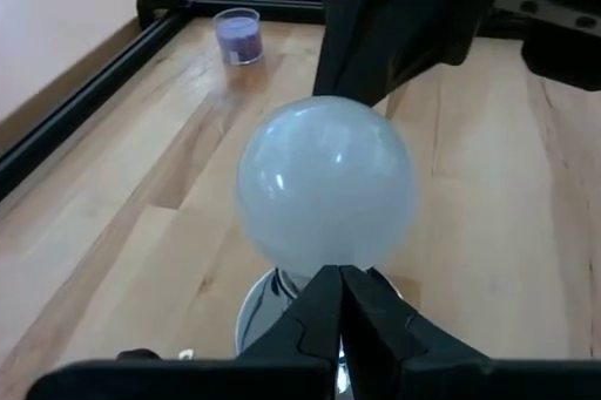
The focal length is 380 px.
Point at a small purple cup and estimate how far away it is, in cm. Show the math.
Pixel: (237, 21)
Edges: (217, 38), (260, 34)
Apparent size = sqrt((260 - 217)^2 + (38 - 34)^2) = 43 px
Physical size: about 4.7 cm
Distance from the camera = focal length * physical size / apparent size = 380 * 4.7 / 43 = 41.5 cm
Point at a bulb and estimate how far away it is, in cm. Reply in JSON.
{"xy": [326, 187], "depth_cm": 11.7}
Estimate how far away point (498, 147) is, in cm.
31.9
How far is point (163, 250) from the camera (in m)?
0.267
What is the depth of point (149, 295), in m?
0.245
